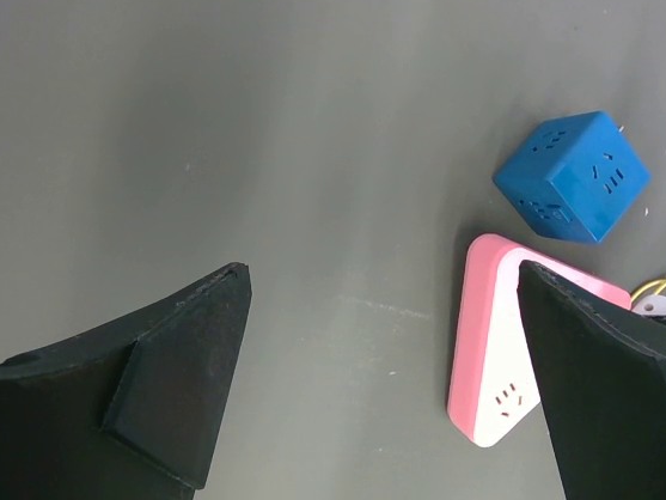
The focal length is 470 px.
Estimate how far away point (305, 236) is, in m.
0.282
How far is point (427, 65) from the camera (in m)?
0.300
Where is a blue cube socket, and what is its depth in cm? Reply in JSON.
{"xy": [576, 176], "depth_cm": 27.3}
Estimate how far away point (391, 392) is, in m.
0.307
